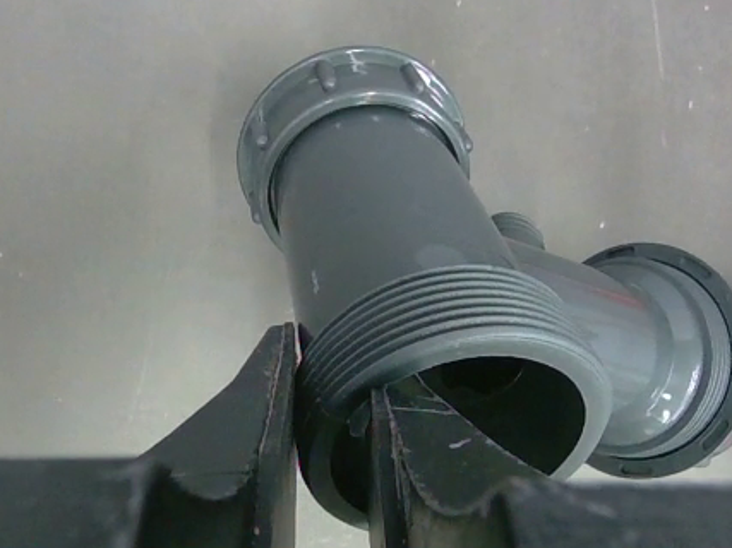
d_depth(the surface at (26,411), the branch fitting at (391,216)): 8.0 centimeters.
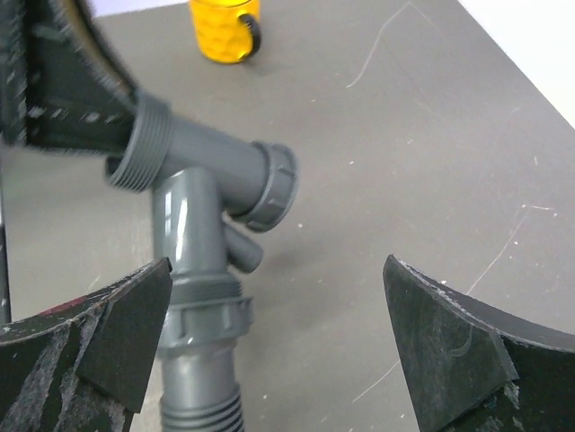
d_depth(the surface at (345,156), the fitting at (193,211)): 23.0 centimeters.
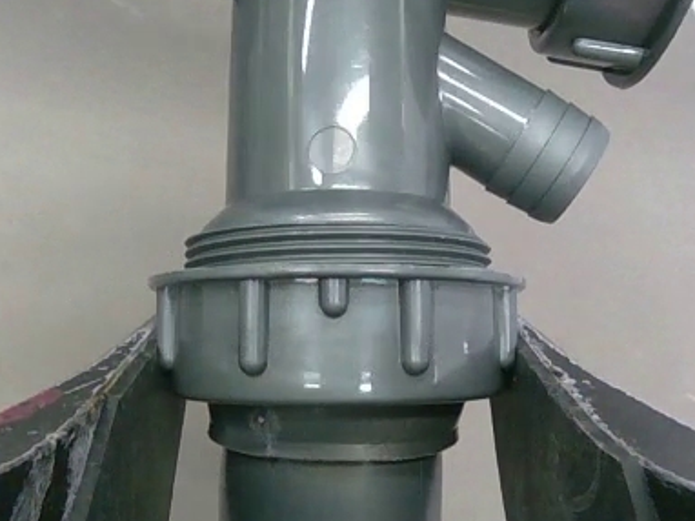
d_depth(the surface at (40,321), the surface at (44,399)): 18.2 centimeters.
